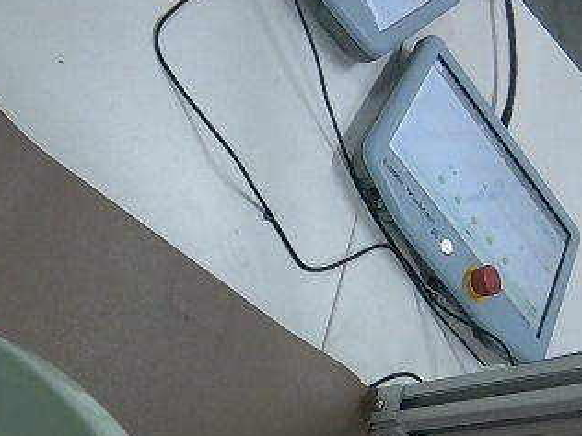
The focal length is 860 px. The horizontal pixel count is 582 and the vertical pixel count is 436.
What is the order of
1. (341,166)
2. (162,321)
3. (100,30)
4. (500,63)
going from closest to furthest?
(162,321)
(100,30)
(341,166)
(500,63)

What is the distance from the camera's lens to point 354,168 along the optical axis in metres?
0.80

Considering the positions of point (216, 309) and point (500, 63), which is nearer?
point (216, 309)

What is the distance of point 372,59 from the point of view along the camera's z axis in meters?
0.83

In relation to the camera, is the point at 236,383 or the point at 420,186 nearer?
the point at 236,383

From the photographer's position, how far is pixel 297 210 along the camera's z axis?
73.3 cm

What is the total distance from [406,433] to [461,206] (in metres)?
0.35

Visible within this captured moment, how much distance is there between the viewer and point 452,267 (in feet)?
2.67

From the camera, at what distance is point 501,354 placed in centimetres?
86.4

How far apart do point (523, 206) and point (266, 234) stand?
0.36 m

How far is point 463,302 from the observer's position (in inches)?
31.88

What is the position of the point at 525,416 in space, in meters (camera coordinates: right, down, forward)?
(0.132, 0.112, 0.488)

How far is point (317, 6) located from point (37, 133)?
0.35 meters

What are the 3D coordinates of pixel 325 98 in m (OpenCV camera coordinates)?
(0.030, -0.109, 0.803)

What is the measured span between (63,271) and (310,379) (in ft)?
0.59

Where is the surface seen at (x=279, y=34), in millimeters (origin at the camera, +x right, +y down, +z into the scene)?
(-12, -164, 784)

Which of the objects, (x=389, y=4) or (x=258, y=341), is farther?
(x=389, y=4)

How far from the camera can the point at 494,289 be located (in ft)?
2.68

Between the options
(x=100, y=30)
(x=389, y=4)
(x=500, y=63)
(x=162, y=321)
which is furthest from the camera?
(x=500, y=63)

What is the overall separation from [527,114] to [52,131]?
65.6 cm

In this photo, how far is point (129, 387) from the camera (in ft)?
1.45

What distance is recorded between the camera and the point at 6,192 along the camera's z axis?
424mm

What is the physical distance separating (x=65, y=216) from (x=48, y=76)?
18.4 cm
